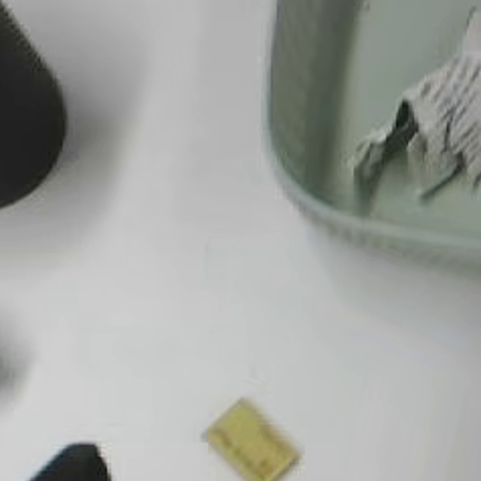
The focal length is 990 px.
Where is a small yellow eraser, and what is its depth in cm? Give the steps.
Location: (253, 447)
Endpoints: (222, 415), (282, 475)
Size in pixels = √((282 − 222)² + (475 − 415)²) = 85 px
Real size ≈ 3.2 cm
Depth = focal length × real size ÷ size in pixels = 990 × 3.2 ÷ 85 = 37.3 cm
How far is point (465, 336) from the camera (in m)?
0.39
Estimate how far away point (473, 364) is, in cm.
39.1
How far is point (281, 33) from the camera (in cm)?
32.9
